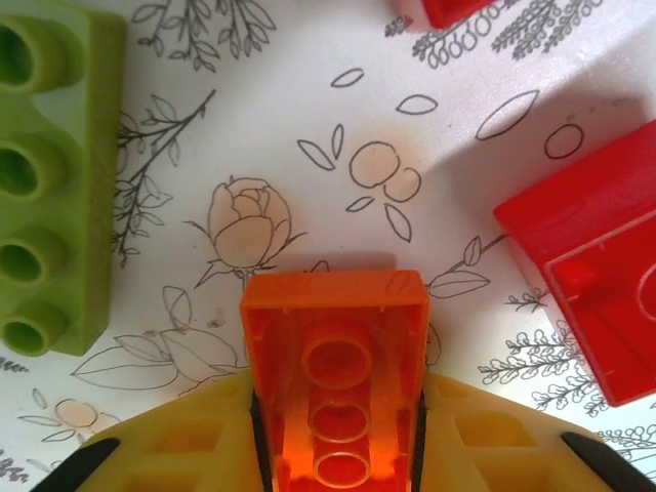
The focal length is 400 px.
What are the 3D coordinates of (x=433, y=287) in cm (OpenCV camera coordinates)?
(2.1, 0.8, 8.1)

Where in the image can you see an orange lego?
[336,359]

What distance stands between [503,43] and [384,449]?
0.086 m

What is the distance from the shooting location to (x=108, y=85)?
0.199 ft

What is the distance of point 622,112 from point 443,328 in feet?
0.166

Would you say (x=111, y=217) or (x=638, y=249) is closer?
(x=638, y=249)

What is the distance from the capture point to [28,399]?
0.325 ft

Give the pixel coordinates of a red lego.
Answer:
(596, 287)

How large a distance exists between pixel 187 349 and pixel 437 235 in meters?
0.060

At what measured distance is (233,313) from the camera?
0.279 ft

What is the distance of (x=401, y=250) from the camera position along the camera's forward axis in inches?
3.04

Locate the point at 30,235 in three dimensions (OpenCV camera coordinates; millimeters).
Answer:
(-49, -2, 64)

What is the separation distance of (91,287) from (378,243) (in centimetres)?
5.5

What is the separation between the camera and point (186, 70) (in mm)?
64

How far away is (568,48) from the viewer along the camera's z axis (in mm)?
61

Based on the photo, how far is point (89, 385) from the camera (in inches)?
3.79

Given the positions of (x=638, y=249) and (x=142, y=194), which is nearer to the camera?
(x=638, y=249)

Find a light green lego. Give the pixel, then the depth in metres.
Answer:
[45, 175], 0.058 metres

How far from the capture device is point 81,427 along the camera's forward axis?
0.104m
